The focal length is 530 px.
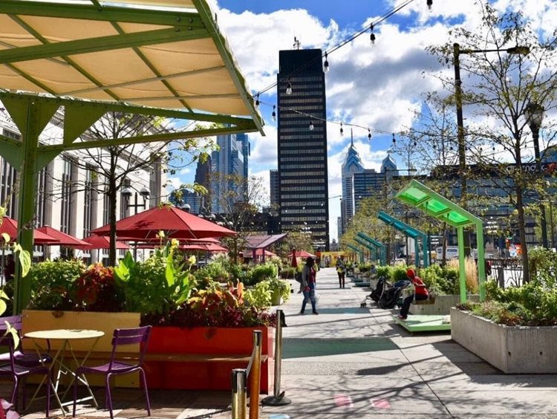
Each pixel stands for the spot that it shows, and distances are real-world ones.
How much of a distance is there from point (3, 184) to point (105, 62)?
26642 millimetres

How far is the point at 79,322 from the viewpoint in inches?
280

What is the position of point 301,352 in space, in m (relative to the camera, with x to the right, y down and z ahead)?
(0.42, 2.63, 9.66)

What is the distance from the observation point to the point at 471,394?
21.4ft

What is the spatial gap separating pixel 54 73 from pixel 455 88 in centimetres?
974

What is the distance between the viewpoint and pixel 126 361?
260 inches

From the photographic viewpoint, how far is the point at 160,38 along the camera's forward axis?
4922 millimetres

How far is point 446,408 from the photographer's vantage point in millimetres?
5906

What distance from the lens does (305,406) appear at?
6105 mm

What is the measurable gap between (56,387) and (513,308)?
281 inches

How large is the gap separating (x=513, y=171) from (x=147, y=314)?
27.2 ft

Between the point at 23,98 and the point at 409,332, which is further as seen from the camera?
the point at 409,332

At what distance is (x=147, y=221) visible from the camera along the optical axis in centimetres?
1166

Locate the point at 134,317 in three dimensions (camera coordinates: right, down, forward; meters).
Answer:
(-1.92, 1.44, 6.99)

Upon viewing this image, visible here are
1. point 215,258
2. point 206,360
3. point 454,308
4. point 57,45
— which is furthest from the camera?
point 215,258

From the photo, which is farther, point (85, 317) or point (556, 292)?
point (556, 292)

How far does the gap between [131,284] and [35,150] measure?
9.11ft

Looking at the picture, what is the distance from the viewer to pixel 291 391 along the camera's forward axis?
6.82m

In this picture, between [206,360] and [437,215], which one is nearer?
[206,360]

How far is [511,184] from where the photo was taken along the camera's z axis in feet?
39.7

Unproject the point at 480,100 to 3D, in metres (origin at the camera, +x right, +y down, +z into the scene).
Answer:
(4.71, -2.54, 12.29)

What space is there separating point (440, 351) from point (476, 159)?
16.3ft

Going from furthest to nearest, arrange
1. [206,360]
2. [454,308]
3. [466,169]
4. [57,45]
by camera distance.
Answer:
1. [466,169]
2. [454,308]
3. [206,360]
4. [57,45]
